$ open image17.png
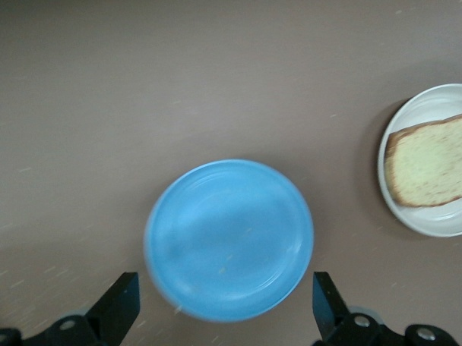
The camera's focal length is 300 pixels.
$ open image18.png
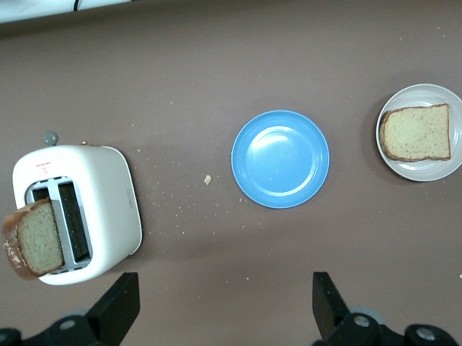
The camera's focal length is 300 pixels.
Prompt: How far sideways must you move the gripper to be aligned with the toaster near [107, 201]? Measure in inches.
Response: left: 8.7

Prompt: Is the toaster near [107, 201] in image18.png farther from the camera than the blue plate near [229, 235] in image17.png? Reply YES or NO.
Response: YES.

